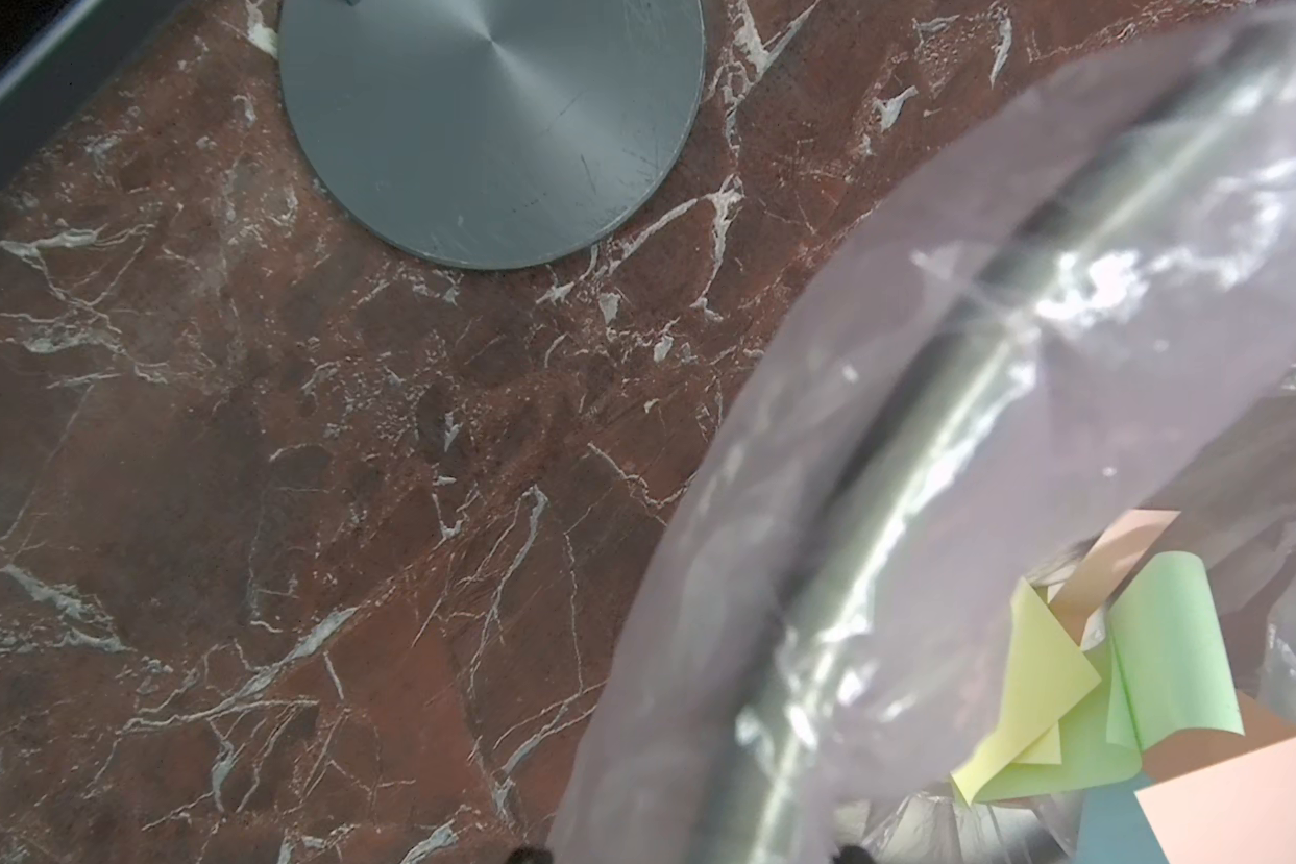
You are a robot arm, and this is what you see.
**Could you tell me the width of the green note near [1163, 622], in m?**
~0.033 metres

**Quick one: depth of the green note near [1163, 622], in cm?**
~21.9 centimetres

